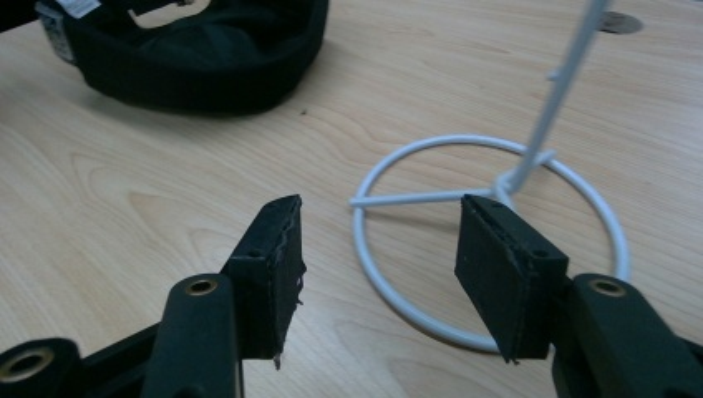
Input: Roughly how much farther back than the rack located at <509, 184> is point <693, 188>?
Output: My estimate is 3.4 centimeters.
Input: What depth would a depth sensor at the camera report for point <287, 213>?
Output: Estimated at 9.0 centimeters.
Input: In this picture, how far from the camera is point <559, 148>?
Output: The depth is 22.5 centimeters.
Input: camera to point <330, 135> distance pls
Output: Approximately 24.6 centimeters.
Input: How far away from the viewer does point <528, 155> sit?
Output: That's 15.0 centimeters.
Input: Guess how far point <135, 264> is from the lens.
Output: It's roughly 18.4 centimeters from the lens.
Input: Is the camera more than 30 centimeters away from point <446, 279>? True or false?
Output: False.
